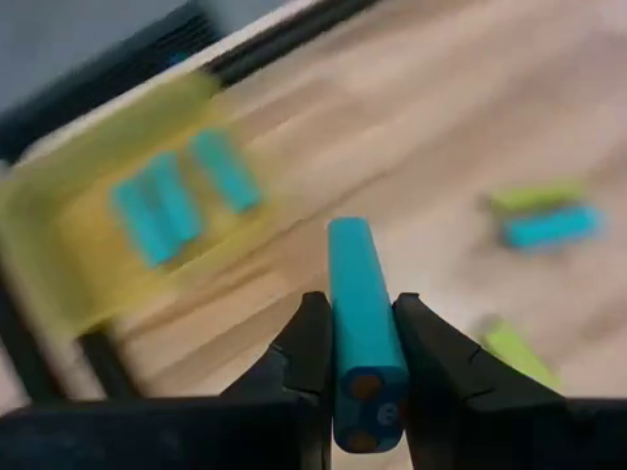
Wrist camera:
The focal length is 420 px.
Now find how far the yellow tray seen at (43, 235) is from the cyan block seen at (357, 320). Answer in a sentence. Going straight from the cyan block seen at (357, 320) to the yellow tray seen at (43, 235) covers 35 cm.
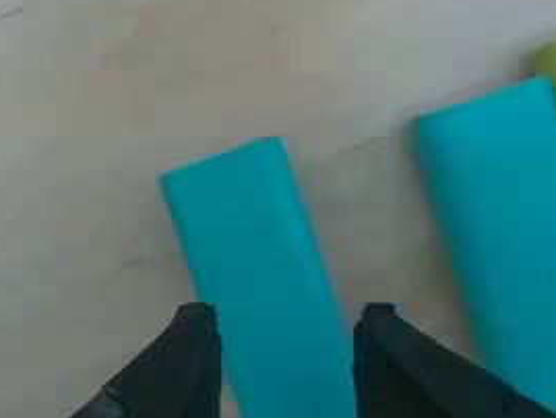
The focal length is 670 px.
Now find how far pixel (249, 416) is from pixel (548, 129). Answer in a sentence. Going straight from pixel (548, 129) to pixel (249, 416) covers 8 cm.
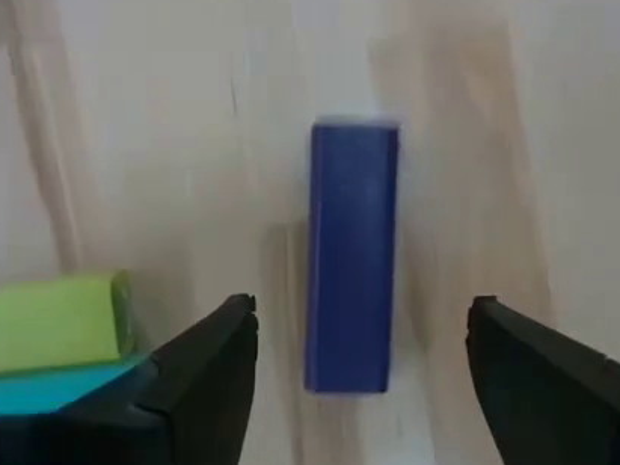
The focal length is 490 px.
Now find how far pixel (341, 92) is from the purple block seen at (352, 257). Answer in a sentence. Going straight from the purple block seen at (352, 257) to pixel (341, 92) covers 5 cm.
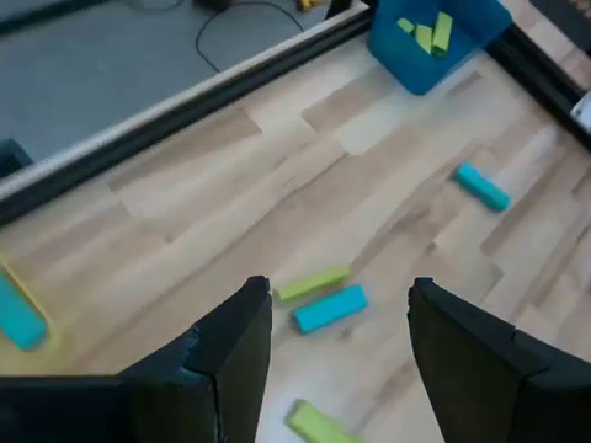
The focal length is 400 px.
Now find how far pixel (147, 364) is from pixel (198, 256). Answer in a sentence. Going straight from pixel (198, 256) to pixel (147, 364) covers 34 cm.
